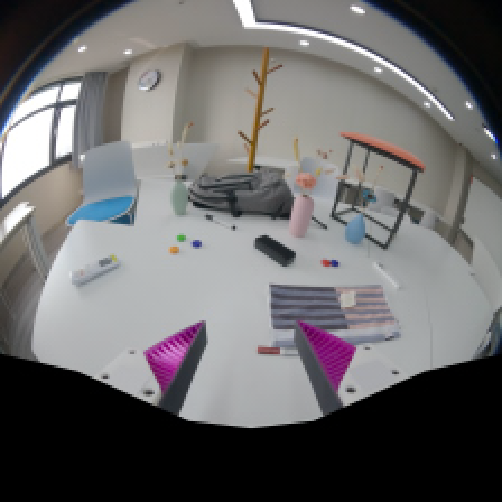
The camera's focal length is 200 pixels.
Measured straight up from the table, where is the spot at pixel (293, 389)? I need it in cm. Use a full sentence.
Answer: Relative to the table, the height of the spot at pixel (293, 389) is 0.0 cm.
